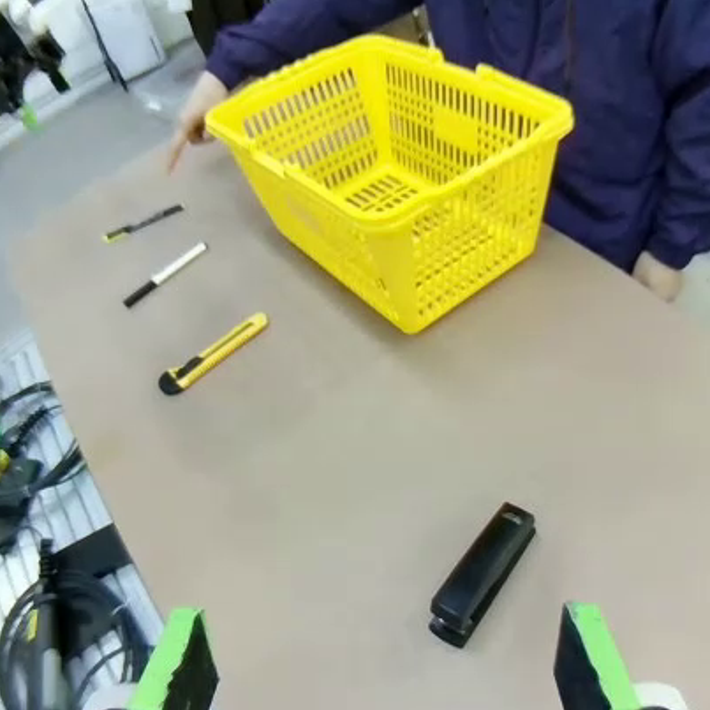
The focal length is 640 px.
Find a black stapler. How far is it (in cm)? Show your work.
Location: (481, 573)
Opposite edges: (439, 635), (523, 509)
Apparent size = sqrt((523 - 439)^2 + (635 - 509)^2) = 151 px
Physical size ≈ 12.0 cm
Depth = focal length * physical size / apparent size = 640 * 12.0 / 151 = 50.9 cm
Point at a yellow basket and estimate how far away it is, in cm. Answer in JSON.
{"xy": [473, 247], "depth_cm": 60.8}
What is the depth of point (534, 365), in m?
0.62
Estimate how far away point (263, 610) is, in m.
0.53
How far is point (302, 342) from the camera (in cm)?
69.3
